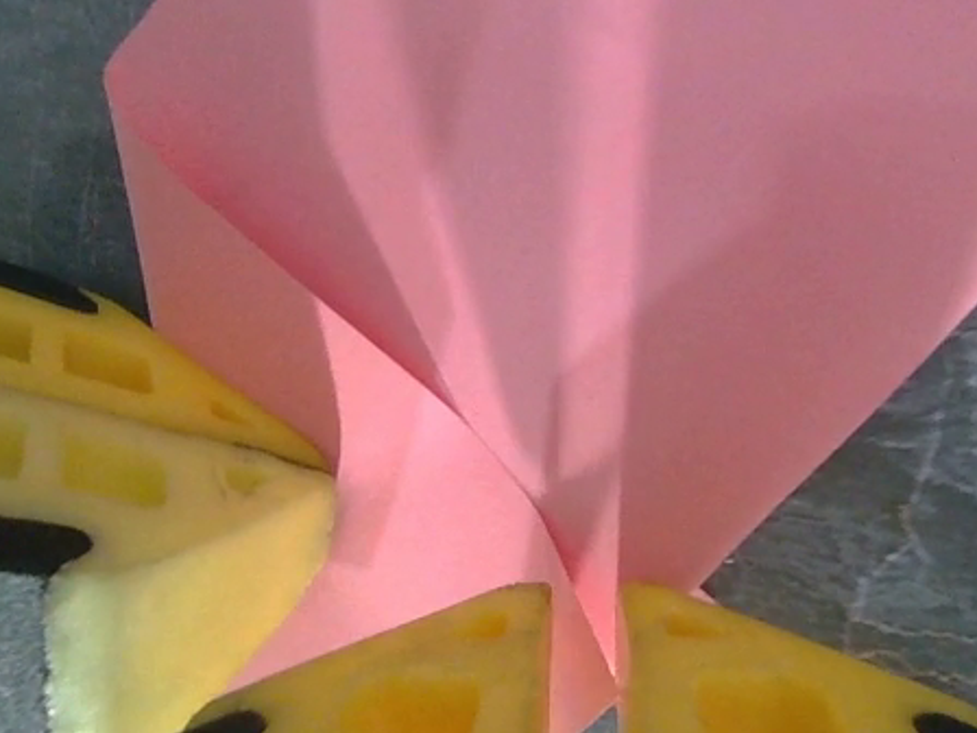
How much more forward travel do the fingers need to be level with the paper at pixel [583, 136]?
0.023 metres
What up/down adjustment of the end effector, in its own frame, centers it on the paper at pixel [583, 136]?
up 0.048 metres
